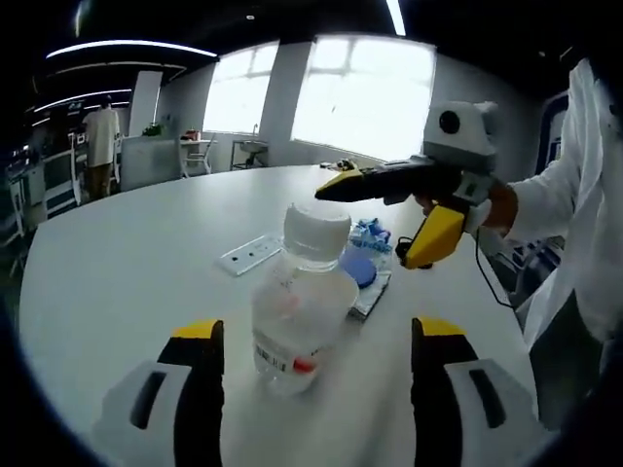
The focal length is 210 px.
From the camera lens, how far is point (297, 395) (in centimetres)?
15.0

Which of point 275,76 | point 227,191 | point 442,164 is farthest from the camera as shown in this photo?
point 275,76

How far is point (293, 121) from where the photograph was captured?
262.1 centimetres

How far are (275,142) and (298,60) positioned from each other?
138.3 centimetres

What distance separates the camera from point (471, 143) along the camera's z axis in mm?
130

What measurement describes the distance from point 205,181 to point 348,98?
232.3 centimetres

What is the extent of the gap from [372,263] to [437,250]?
27.8 centimetres

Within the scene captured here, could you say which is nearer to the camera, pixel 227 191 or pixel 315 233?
pixel 315 233

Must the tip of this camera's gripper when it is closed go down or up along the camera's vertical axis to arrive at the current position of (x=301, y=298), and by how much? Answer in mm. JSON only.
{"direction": "up", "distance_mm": 18}

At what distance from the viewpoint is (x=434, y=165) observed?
0.169m

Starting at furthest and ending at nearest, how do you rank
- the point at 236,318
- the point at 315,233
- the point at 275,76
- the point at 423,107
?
the point at 275,76, the point at 423,107, the point at 236,318, the point at 315,233

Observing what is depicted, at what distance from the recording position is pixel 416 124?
1986 millimetres

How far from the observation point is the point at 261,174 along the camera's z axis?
95.7 cm

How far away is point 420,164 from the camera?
0.574 ft

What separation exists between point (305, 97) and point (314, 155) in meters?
0.899

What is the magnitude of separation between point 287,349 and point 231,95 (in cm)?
424.1

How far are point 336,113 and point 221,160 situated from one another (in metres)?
2.274

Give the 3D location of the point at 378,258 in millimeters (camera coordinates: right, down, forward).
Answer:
(123, 54, 401)

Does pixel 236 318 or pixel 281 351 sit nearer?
pixel 281 351

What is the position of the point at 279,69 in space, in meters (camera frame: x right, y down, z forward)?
(-0.587, -2.530, 2.428)

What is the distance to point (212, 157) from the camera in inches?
131.06

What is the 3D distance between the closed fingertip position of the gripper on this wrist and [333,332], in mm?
21

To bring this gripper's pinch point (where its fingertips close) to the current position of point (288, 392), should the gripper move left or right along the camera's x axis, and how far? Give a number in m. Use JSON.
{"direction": "left", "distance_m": 0.024}

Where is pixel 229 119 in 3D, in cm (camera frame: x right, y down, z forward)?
(-165.5, -210.8, 317.5)

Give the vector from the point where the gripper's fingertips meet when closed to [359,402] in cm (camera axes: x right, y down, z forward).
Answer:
(4.5, 12.1, 2.5)

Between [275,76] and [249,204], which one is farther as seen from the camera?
[275,76]

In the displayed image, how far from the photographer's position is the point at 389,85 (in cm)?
194.7
